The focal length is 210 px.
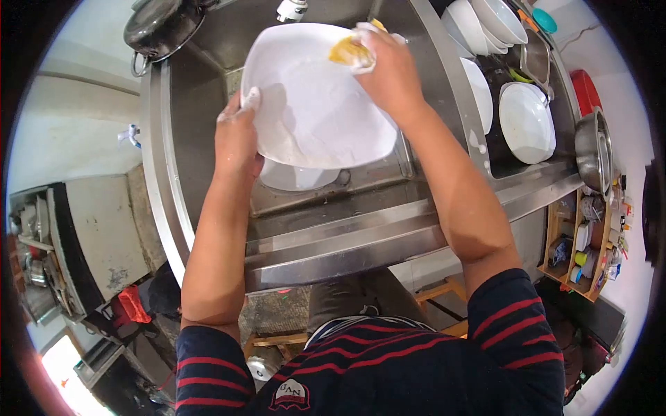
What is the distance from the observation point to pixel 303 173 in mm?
556

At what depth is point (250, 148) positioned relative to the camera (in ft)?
0.74

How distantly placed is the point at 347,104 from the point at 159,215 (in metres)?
0.37

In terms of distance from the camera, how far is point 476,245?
24.0 centimetres

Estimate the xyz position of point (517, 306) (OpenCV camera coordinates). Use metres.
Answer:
(0.220, 0.112, 0.166)

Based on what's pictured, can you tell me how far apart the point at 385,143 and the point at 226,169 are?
0.23 metres

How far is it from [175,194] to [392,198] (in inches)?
20.51

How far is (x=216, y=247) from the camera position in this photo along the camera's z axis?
0.757ft

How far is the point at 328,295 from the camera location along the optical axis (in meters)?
0.62

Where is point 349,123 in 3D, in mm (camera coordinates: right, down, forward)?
(22, -131, 295)

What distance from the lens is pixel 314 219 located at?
55.2cm

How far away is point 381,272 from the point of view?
737 mm

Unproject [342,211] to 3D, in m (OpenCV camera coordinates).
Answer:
(0.021, -0.003, 0.557)

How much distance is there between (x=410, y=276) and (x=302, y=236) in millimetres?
1285

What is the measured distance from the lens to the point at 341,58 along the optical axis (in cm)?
23.9

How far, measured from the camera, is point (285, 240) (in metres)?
0.32
